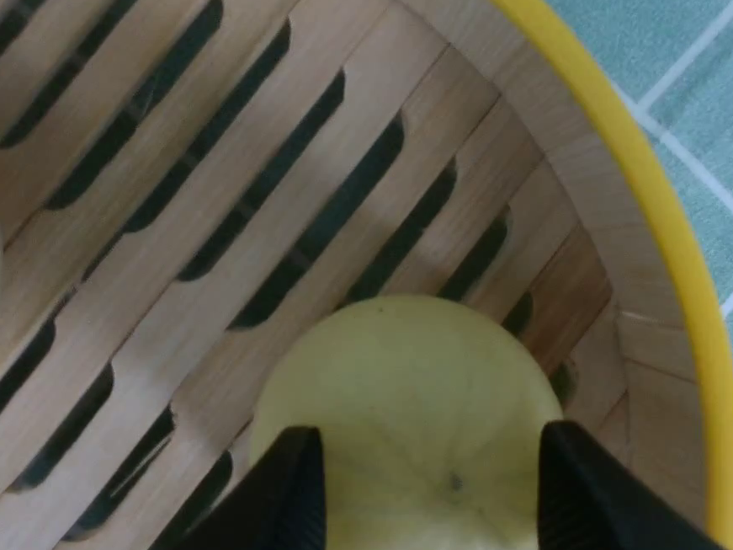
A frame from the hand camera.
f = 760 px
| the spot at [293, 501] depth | 0.09 meters |
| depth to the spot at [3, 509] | 0.15 meters |
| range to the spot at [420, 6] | 0.14 meters |
